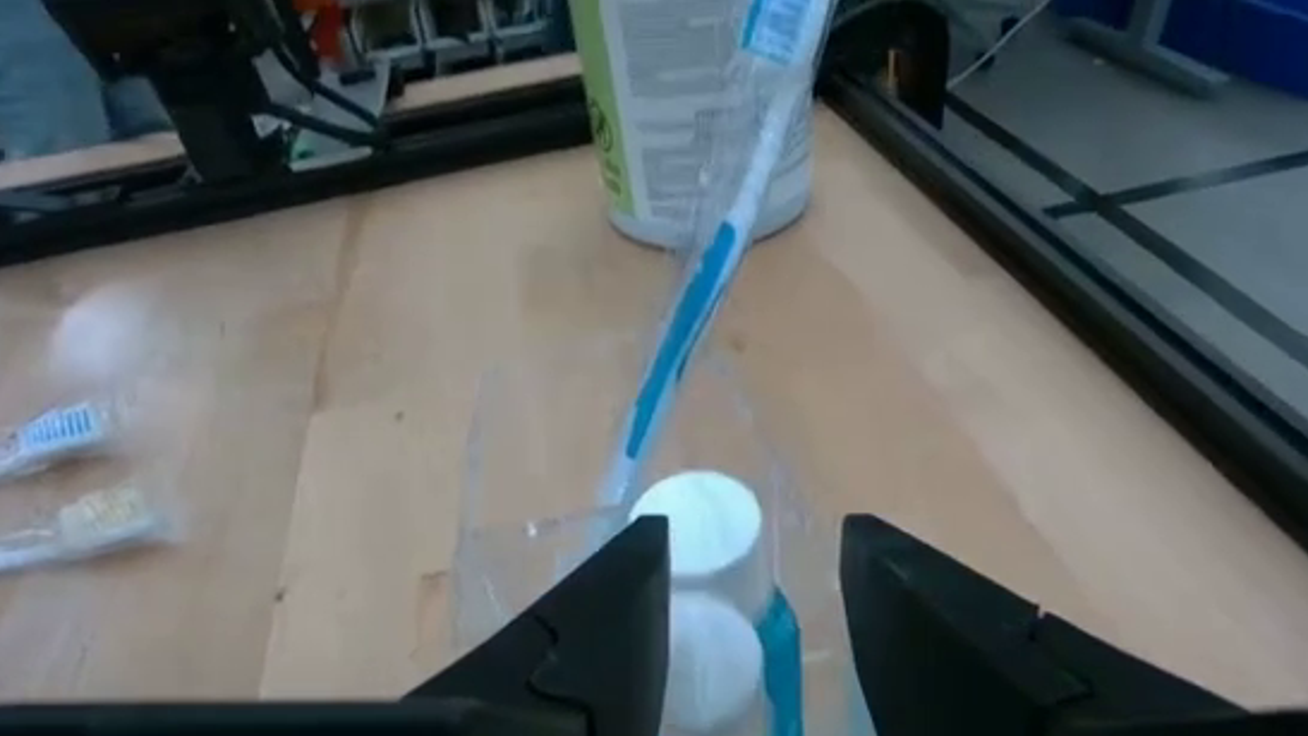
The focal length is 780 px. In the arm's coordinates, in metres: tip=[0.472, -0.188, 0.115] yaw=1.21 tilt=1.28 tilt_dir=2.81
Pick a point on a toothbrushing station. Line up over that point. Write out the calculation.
Toothbrushing station: at (707, 533)
Going straight down, the gripper lands at: (757, 603)
Error right in the picture ≈ -0.007 m
Error up in the picture ≈ 0.009 m
Picture right, in the arm's axes = (cos(yaw), sin(yaw)) = (cos(1.21), sin(1.21)) = (0.353, 0.936)
Picture up, in the arm's axes = (-sin(yaw), cos(yaw)) = (-0.936, 0.353)
Move = error right * picture right + error up * picture up = -0.007 * (0.353, 0.936) + 0.009 * (-0.936, 0.353) = (-0.011, -0.003) m
Goal = tip + move = (0.472, -0.188) + (-0.011, -0.003) = (0.461, -0.191) m
Distance to move = sqrt((-0.011)^2 + (-0.003)^2) = 0.011 m
Lined up already (within 0.02 m)? 0.011 < 0.02, so yes
